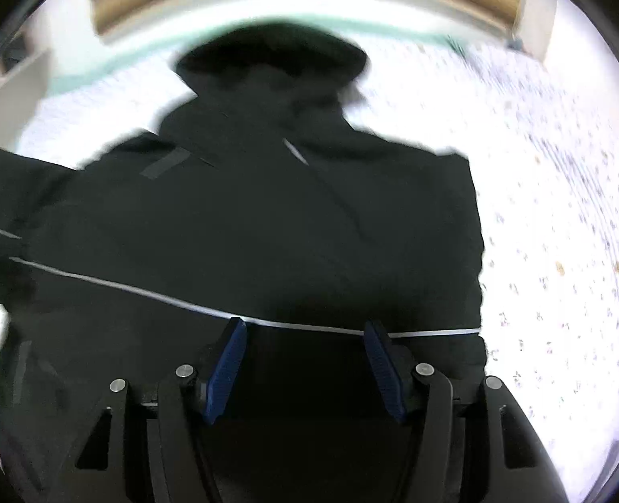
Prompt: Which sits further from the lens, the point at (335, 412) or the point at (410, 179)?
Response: The point at (410, 179)

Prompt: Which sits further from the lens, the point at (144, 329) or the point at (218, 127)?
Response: The point at (218, 127)

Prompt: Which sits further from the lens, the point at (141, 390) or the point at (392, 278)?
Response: The point at (392, 278)

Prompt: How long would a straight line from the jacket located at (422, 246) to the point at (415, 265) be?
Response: 16 mm

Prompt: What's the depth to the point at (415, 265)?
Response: 166 mm

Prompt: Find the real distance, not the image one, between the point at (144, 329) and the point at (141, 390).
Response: 92 mm

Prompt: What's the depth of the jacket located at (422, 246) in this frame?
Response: 170 mm

